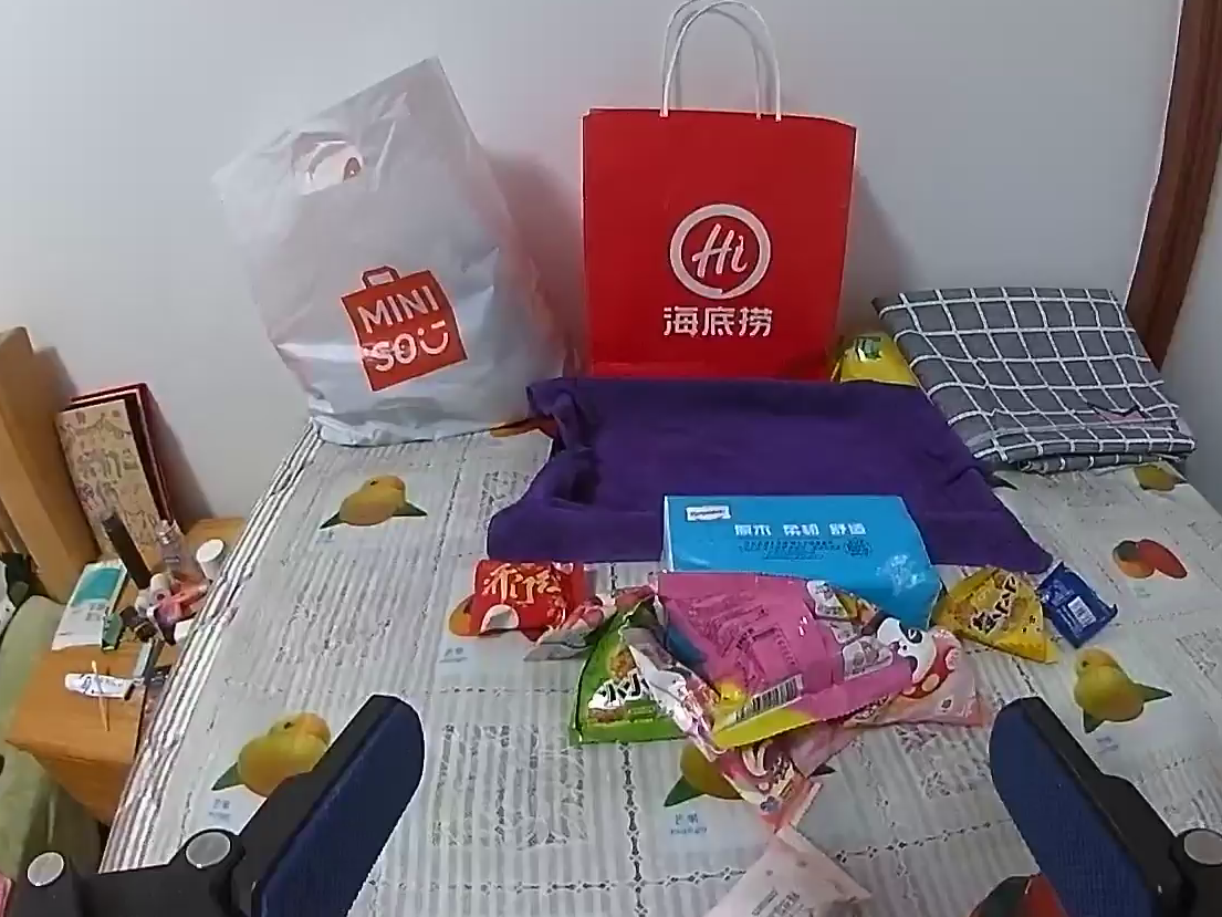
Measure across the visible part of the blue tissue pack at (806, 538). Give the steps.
Physical size ≈ 16.5 cm
Edges: (664, 505), (934, 568)
Size in pixels = √((934 − 664)² + (568 − 505)²) = 277 px
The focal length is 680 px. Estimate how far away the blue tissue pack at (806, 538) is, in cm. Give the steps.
Depth = focal length × physical size ÷ size in pixels = 680 × 16.5 ÷ 277 = 40.5 cm
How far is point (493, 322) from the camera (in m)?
0.518
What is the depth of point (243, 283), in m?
0.578
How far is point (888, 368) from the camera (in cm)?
63.4
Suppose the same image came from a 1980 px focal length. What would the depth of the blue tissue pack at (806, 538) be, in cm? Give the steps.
Depth = focal length × physical size ÷ size in pixels = 1980 × 16.5 ÷ 277 = 117.9 cm
